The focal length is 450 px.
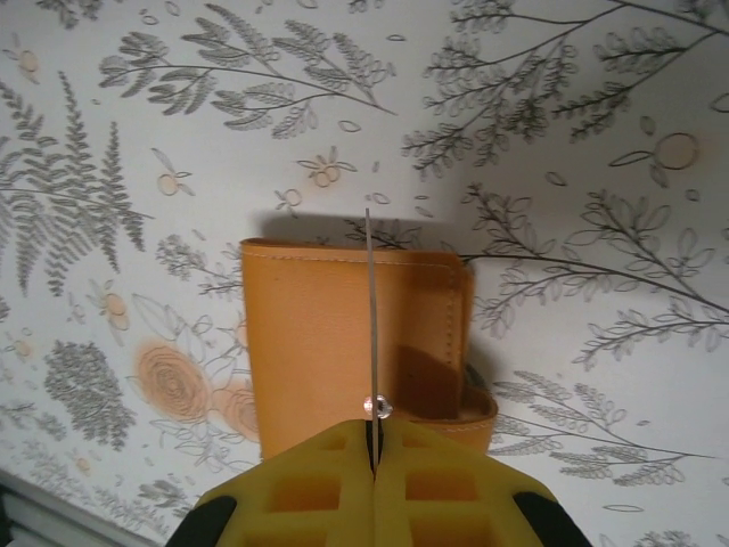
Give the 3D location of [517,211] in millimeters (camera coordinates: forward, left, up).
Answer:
(126, -42, 17)

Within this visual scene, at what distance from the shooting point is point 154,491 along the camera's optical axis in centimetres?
23.0

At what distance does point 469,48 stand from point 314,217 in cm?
6.8

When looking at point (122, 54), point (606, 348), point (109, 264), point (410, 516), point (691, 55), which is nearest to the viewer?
point (410, 516)

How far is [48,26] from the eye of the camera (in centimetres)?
16.0

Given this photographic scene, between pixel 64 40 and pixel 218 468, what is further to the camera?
pixel 218 468

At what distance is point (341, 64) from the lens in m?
0.130

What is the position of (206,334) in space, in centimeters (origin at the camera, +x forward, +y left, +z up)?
(18.2, 6.6, -2.5)

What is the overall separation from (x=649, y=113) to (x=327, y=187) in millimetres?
90

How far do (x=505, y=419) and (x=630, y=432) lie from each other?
1.45 inches

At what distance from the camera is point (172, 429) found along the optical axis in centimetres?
20.9

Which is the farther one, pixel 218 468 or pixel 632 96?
pixel 218 468

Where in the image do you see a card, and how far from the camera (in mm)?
(370, 296), 127 mm

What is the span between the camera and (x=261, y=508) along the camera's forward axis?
60mm

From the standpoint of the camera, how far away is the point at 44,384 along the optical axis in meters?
0.233

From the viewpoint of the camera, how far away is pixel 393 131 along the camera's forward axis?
0.428ft

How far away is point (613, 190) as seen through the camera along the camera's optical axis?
11.6 centimetres

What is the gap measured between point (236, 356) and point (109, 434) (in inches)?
4.15
